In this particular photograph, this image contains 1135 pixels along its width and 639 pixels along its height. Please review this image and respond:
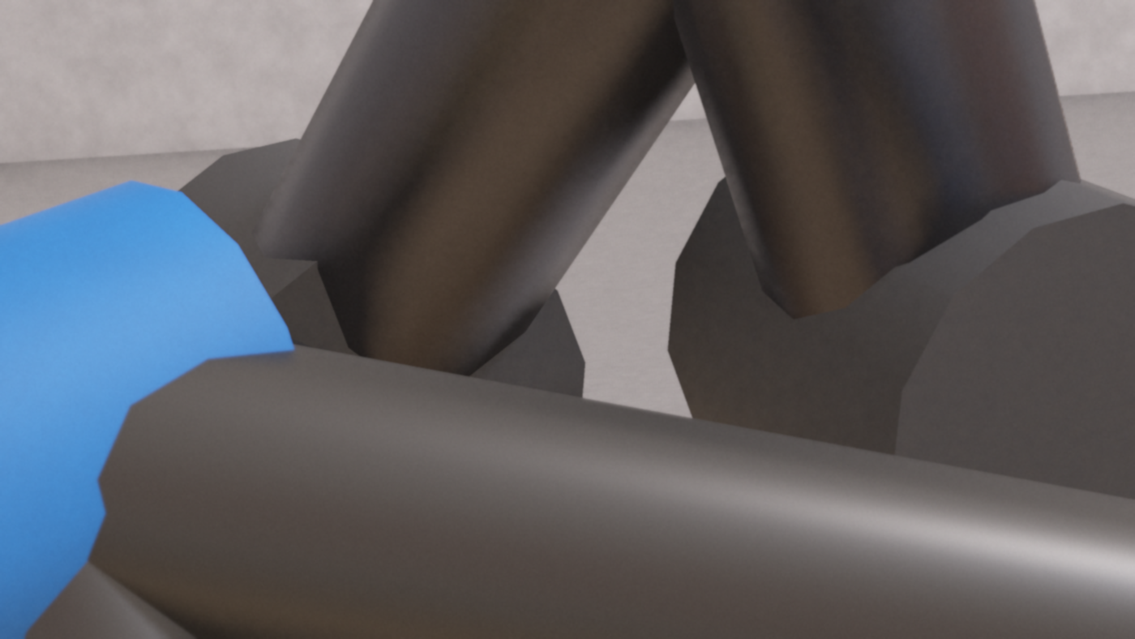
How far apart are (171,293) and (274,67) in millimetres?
4178

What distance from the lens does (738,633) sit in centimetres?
35.6

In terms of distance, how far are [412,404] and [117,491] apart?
0.150 feet

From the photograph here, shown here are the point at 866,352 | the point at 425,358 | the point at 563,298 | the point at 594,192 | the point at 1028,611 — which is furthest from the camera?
the point at 563,298

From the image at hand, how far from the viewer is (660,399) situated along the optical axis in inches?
122.87

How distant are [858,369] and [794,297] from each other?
29 millimetres

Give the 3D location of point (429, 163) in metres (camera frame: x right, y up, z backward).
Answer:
(-0.032, 0.036, -0.559)

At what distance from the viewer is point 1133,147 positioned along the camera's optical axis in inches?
150.58

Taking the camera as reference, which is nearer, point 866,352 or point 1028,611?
point 1028,611

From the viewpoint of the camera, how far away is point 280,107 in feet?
14.835

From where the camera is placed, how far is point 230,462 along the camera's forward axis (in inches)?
14.10

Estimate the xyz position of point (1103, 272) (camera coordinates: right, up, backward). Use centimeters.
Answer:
(11.1, 1.0, -50.3)

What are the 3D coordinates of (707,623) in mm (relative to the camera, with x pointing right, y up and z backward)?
(20, -45, -356)

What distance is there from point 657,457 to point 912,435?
14.1 centimetres

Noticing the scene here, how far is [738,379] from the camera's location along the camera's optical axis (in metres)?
0.556

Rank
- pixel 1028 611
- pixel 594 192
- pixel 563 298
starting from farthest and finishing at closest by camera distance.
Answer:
pixel 563 298 > pixel 594 192 > pixel 1028 611

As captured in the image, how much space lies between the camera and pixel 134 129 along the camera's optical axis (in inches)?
181.72

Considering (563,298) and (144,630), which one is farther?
(563,298)

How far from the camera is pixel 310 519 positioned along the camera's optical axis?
1.168 ft

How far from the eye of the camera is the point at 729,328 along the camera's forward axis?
55.9 centimetres

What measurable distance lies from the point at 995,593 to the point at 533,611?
6.8 cm

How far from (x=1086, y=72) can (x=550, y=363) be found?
11.894 feet
